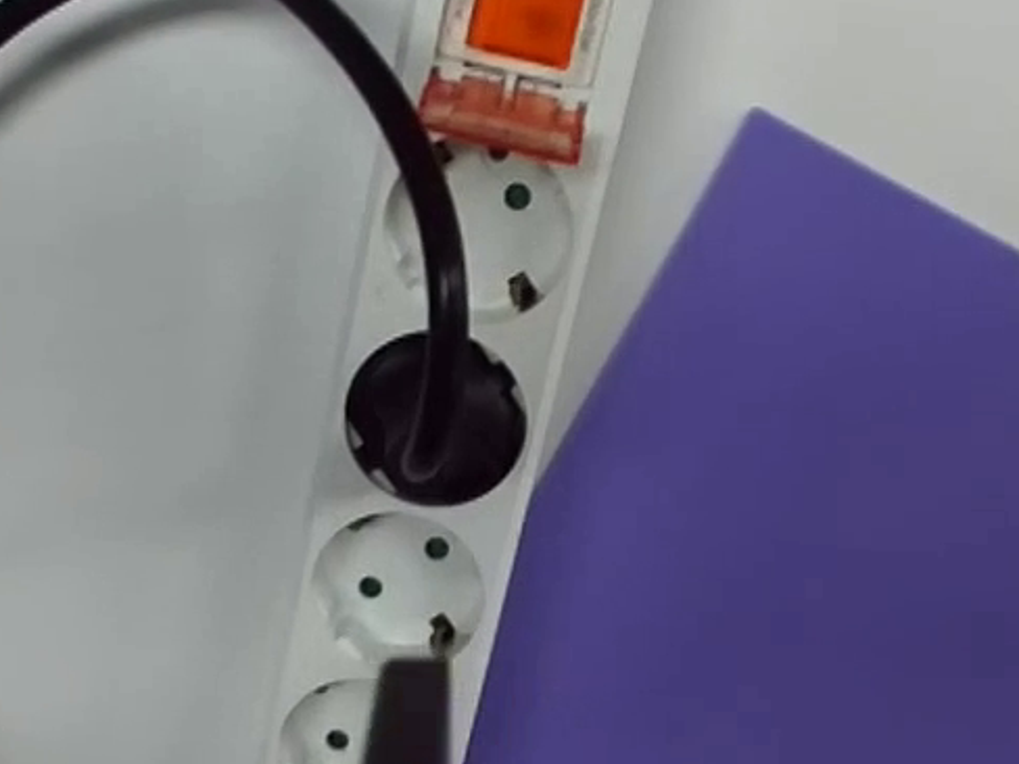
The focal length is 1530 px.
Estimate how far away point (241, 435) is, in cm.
37.6
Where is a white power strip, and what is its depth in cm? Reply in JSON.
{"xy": [395, 589], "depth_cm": 36.6}
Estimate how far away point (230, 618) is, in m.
0.39
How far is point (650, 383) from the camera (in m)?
0.37
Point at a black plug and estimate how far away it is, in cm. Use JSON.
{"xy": [489, 439], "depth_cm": 32.7}
